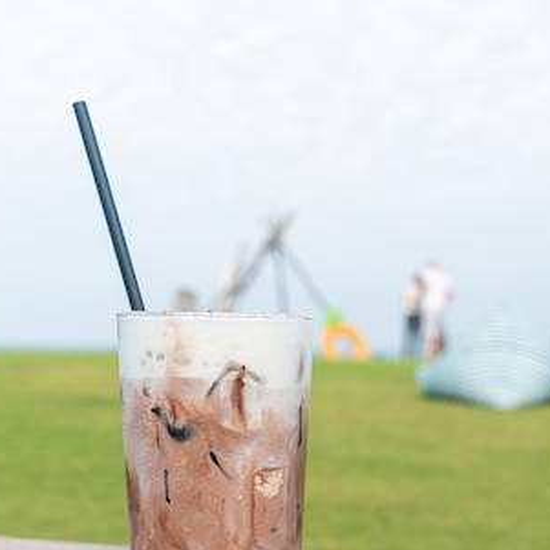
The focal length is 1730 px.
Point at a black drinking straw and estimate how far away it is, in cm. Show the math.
Location: (108, 205)
Opposite edges: (77, 101), (137, 309)
Apparent size = sqrt((137 - 77)**2 + (309 - 101)**2) = 216 px
Physical size ~ 8.7 cm
Distance from the camera = focal length * physical size / apparent size = 1730 * 8.7 / 216 = 69.7 cm
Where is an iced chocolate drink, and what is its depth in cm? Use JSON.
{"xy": [214, 496], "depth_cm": 63.3}
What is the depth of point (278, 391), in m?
0.64
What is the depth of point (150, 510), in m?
0.64
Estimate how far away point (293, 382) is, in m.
0.65
